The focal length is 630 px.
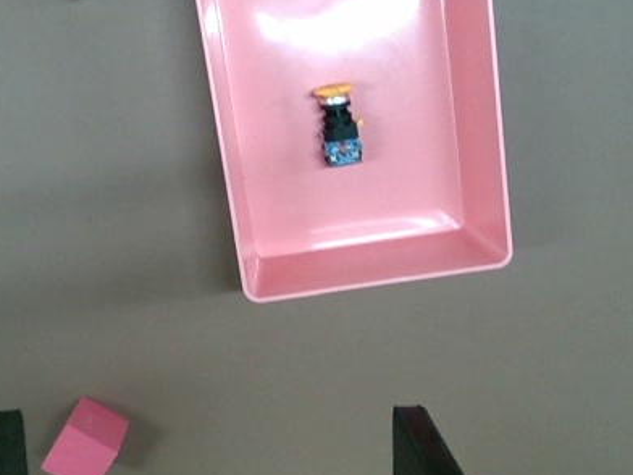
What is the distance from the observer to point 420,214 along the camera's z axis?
659 mm

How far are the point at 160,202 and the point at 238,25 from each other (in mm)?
195

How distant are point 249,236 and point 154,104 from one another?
164mm

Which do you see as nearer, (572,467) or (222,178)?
(222,178)

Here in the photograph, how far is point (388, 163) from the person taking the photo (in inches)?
25.25

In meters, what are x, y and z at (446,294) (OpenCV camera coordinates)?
(0.136, 0.059, 0.685)

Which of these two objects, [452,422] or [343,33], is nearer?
[343,33]

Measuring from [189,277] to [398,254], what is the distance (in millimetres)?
217

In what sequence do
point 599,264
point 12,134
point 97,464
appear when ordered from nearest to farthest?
point 12,134 → point 97,464 → point 599,264

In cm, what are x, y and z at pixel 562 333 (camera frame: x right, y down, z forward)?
(26.2, 10.2, 70.8)

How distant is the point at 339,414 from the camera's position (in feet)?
2.341

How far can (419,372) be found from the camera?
0.707m

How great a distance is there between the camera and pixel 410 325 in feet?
2.270

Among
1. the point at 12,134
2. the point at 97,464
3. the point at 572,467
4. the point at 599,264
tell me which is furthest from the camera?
the point at 572,467

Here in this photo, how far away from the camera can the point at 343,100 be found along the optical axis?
0.593 meters

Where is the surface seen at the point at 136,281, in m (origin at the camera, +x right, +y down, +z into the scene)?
(-0.191, 0.047, 0.653)

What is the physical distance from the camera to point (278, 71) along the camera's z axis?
23.89 inches

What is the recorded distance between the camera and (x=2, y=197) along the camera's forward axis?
0.617 metres

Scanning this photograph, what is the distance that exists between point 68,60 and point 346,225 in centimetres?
32.6

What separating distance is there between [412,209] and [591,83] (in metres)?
0.214

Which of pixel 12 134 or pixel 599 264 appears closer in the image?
pixel 12 134

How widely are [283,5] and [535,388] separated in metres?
0.490

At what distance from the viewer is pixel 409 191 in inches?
25.62
